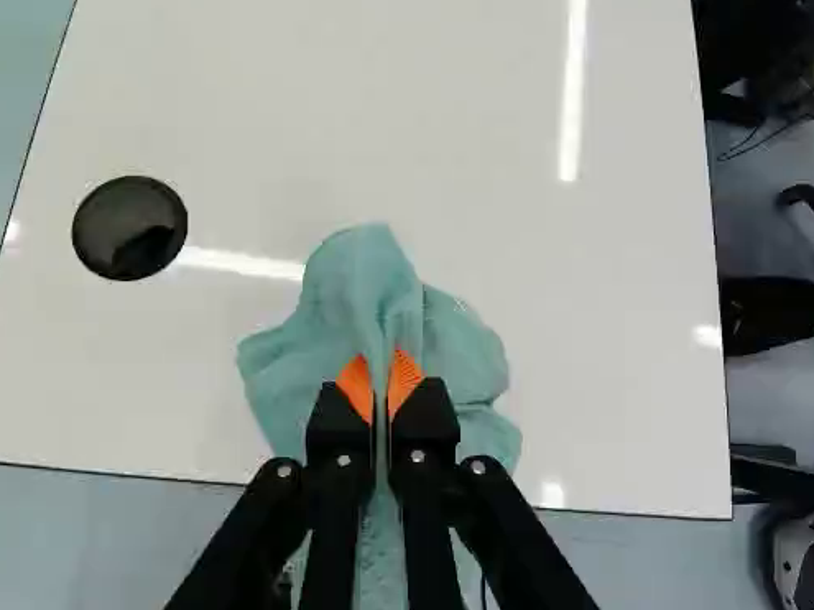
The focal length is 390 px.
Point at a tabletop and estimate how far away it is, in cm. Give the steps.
Location: (344, 71)
Edge pixels: (28, 157), (708, 206)
Size in the image = √((708 − 28)² + (206 − 157)²) = 682 px
True size ≈ 60.1 cm
Depth = focal length × true size / size in the image = 390 × 60.1 / 682 = 34.4 cm
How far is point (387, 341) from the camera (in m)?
0.166
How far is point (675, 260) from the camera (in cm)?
34.7
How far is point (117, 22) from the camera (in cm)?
35.0
